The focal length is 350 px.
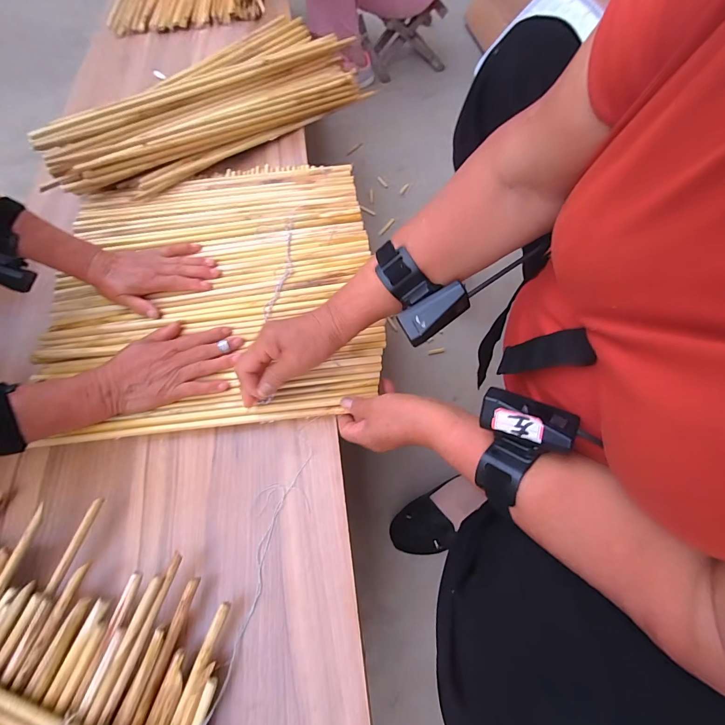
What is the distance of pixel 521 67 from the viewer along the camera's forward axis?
18.12 inches

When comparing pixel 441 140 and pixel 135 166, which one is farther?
pixel 441 140

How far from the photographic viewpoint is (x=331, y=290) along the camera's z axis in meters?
0.49

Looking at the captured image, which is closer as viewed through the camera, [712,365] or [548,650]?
[712,365]

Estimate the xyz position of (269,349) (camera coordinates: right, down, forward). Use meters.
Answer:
(-0.094, -0.013, 0.356)

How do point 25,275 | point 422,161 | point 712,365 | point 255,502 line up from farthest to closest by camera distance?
point 422,161 > point 25,275 > point 255,502 > point 712,365

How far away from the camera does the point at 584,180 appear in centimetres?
23.2

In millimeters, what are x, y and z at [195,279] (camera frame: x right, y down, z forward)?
(-234, -116, 496)

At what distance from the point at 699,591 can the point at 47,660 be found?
0.50 meters

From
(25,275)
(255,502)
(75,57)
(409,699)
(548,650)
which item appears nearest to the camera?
(548,650)

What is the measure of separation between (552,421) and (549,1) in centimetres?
140.9

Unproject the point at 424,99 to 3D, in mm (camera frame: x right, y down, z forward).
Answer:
(202, -854, 1152)

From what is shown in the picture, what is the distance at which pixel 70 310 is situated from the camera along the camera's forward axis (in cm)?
49.3

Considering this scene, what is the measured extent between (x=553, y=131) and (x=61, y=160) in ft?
2.25

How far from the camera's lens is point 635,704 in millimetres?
233

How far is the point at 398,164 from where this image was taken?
103.8cm

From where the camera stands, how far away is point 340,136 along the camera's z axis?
107.0cm

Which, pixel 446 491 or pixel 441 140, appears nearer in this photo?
pixel 446 491

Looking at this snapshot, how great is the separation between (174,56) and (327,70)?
506mm

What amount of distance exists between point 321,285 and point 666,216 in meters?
0.38

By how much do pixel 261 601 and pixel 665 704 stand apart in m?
0.32

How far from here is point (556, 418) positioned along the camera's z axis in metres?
0.27

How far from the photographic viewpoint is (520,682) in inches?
9.84
